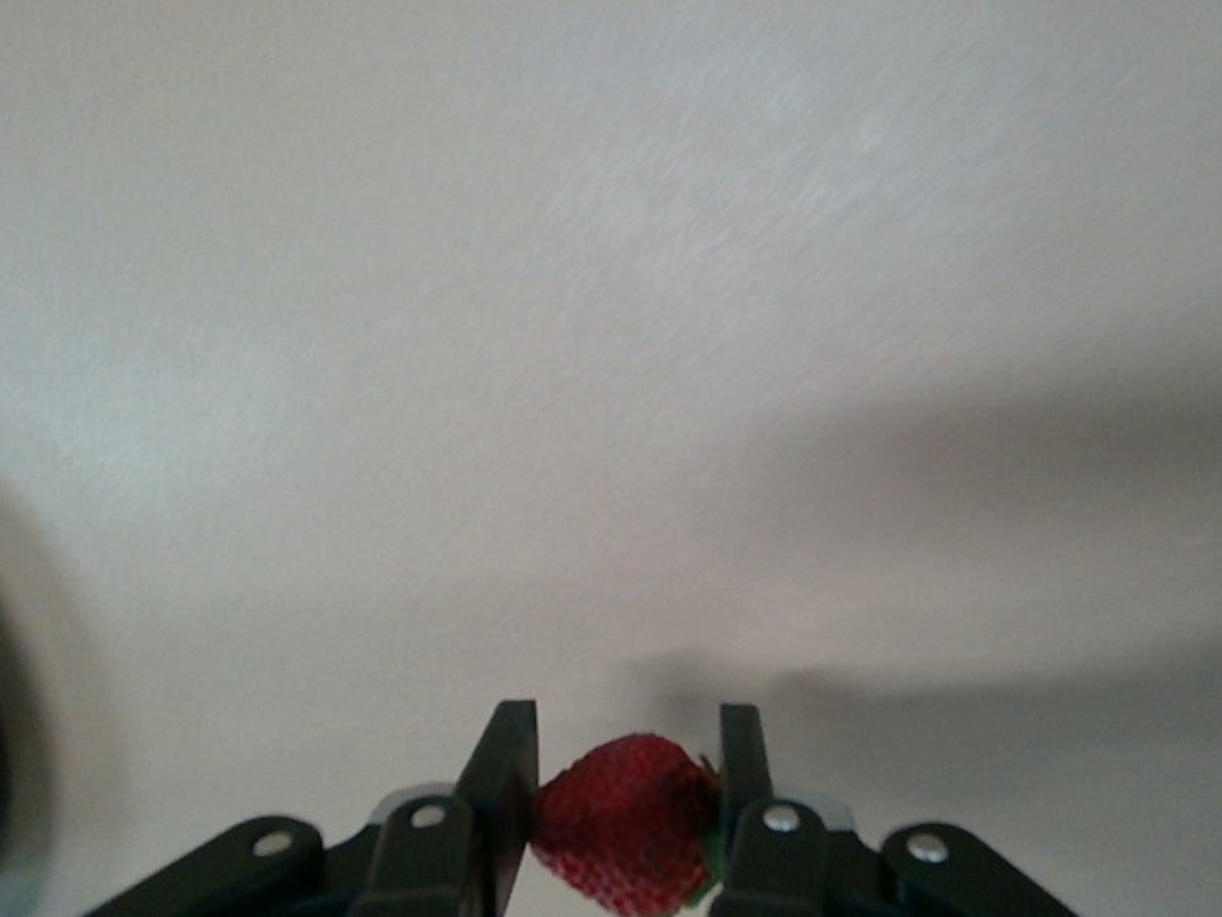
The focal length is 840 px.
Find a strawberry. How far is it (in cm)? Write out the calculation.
Location: (626, 825)
Opposite edges: (588, 896), (685, 751)
Size in the image = √((685 − 588)² + (896 − 751)²) = 174 px
Physical size ≈ 2.9 cm
Depth = focal length × physical size ÷ size in the image = 840 × 2.9 ÷ 174 = 14.0 cm
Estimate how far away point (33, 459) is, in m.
0.25
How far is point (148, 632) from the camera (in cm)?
24.6
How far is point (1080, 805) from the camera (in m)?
0.16
